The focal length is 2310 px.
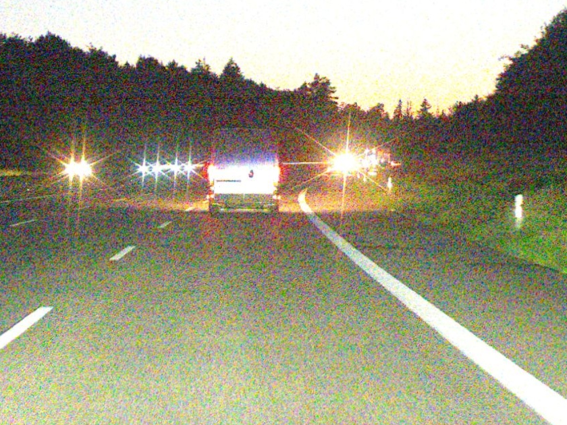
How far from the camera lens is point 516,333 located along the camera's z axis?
20476 millimetres

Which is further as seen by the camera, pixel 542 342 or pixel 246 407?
pixel 542 342

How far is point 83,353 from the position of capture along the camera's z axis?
705 inches

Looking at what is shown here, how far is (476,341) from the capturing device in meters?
19.7

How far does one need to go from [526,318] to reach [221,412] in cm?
938

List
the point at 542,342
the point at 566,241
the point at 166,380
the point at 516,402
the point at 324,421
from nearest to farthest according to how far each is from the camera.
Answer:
the point at 324,421 < the point at 516,402 < the point at 166,380 < the point at 542,342 < the point at 566,241

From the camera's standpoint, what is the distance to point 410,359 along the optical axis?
1785cm

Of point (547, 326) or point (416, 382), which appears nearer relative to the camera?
point (416, 382)

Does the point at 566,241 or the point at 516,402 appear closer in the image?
the point at 516,402

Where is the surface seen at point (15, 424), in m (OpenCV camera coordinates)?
(-1.52, 1.19, 13.10)

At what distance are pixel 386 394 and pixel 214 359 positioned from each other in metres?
2.61

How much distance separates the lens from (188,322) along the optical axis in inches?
845

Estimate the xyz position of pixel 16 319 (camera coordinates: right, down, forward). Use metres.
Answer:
(-2.46, 0.98, 21.26)

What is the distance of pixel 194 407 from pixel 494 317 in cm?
916

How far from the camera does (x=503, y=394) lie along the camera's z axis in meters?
15.3

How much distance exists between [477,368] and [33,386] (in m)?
3.70

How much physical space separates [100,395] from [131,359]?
8.36ft

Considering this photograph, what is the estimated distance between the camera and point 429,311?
77.4 ft

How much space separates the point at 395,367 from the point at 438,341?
7.94 ft

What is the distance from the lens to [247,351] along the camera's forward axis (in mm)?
18329

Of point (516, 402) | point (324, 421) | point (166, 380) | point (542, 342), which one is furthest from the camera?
point (542, 342)

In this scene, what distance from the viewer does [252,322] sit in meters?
21.6

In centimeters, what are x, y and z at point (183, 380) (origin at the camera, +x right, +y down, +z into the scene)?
(-69, 115, 1586)
